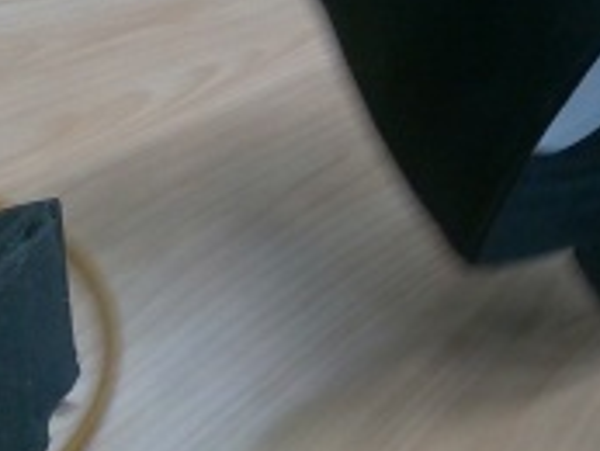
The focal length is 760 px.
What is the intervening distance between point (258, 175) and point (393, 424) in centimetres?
13.8

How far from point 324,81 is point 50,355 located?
353mm

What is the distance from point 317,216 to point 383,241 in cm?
3.1

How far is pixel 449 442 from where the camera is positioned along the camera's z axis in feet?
0.836

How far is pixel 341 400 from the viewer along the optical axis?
259 mm

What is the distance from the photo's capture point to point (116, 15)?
0.434 metres

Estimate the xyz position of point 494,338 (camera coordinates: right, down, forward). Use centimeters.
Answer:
(7.7, 4.5, 29.7)

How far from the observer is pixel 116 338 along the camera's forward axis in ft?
0.842

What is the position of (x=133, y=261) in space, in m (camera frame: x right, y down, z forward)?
(-0.064, 0.014, 0.290)

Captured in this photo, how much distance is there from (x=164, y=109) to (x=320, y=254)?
0.385 ft

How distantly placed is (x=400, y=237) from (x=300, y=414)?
109 millimetres

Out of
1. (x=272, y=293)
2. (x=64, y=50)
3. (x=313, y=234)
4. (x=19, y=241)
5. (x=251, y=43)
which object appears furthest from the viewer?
(x=251, y=43)

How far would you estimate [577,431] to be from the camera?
269mm

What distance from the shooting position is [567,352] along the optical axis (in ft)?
0.980

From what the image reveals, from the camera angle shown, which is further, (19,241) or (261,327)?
(261,327)

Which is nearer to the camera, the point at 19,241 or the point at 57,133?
the point at 19,241

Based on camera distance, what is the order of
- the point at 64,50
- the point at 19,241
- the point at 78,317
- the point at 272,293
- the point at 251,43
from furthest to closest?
1. the point at 251,43
2. the point at 64,50
3. the point at 272,293
4. the point at 78,317
5. the point at 19,241

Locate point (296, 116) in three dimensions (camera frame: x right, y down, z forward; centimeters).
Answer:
(-0.2, -5.7, 39.2)

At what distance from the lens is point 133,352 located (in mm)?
257

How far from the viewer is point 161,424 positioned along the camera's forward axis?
23.9cm

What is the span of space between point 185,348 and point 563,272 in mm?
176

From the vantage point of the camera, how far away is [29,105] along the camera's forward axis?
0.352m

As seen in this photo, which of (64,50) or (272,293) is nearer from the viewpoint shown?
(272,293)
